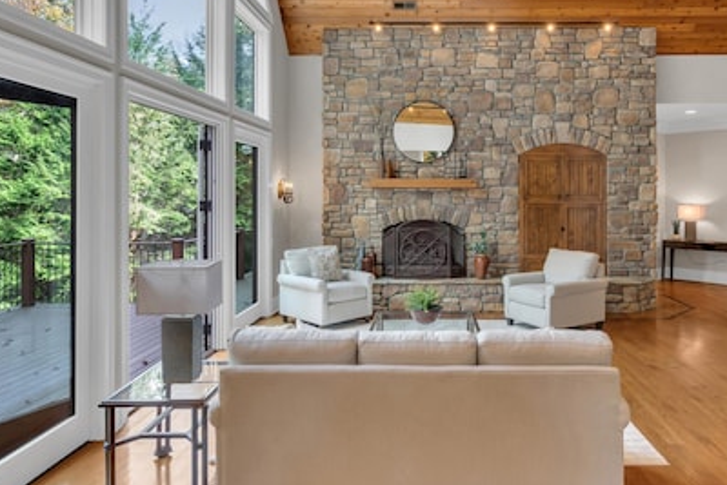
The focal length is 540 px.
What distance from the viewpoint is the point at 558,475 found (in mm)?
2632

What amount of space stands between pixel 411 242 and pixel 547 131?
2.49 meters

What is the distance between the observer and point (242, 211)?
6491 mm

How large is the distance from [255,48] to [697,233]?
25.9 feet

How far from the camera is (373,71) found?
7.56 m

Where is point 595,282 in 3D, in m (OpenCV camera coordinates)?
(2.68, 0.45, 6.08)

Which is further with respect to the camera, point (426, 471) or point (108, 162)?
point (108, 162)

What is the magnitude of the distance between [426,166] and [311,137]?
1.77 m

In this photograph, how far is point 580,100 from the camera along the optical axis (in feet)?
23.6

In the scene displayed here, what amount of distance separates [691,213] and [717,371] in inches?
200

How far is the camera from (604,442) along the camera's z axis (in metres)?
2.58

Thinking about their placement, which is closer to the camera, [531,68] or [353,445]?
[353,445]

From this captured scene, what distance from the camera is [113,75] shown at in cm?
369

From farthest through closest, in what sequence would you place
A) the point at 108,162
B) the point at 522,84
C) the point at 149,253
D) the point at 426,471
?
the point at 522,84, the point at 149,253, the point at 108,162, the point at 426,471

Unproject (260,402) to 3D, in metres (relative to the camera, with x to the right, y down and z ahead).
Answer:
(-0.47, 0.75, 2.76)

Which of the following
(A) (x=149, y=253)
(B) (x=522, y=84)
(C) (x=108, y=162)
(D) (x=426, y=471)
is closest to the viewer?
(D) (x=426, y=471)

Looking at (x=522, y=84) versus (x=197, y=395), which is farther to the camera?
(x=522, y=84)

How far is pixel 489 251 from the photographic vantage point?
24.9 feet

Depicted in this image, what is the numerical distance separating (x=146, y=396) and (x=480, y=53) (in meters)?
6.16

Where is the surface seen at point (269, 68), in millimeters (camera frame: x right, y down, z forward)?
(-1217, -2323, 7164)

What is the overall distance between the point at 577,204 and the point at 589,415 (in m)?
5.53

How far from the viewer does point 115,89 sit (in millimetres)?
3717

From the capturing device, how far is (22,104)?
3.18 metres
